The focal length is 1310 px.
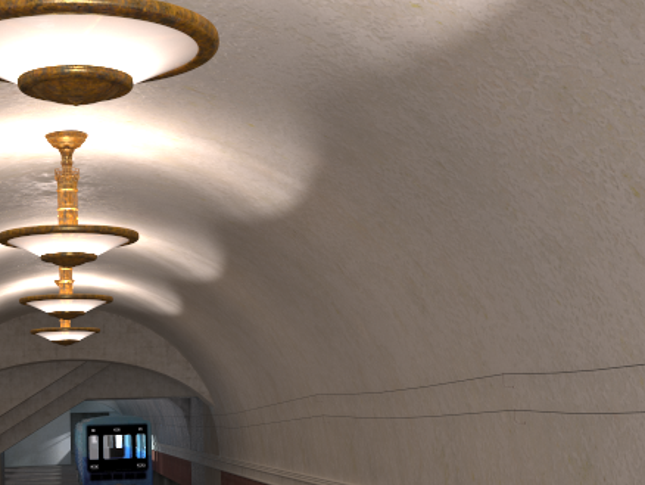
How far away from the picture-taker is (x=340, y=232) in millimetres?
9546

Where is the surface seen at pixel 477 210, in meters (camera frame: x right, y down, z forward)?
(0.84, -0.17, 7.19)

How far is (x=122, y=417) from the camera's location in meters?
40.4

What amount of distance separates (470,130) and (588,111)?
106cm

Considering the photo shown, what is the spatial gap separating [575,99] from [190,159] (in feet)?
15.6

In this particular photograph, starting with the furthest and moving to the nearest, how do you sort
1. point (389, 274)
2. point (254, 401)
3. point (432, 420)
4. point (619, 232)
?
point (254, 401) > point (432, 420) > point (389, 274) > point (619, 232)

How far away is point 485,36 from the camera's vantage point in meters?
5.52

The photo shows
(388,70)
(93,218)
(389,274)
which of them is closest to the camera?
(388,70)

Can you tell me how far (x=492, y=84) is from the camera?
5882 mm

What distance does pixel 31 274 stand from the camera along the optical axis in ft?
57.5

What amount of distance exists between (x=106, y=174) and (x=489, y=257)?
172 inches

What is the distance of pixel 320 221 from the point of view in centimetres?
970

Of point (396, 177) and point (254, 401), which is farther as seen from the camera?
point (254, 401)

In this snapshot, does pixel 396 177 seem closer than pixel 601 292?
No

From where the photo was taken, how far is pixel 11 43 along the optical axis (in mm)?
4277

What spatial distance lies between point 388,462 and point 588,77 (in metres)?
7.04

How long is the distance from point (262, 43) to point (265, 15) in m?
0.42

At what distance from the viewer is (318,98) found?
7.29 m

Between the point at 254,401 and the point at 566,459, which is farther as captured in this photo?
the point at 254,401

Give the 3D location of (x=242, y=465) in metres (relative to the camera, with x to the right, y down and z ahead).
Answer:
(-1.31, 3.65, 21.21)

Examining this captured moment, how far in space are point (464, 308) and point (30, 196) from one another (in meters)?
4.87

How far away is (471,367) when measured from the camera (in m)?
8.83

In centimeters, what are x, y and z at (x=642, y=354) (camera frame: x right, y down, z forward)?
(153, 54, 633)
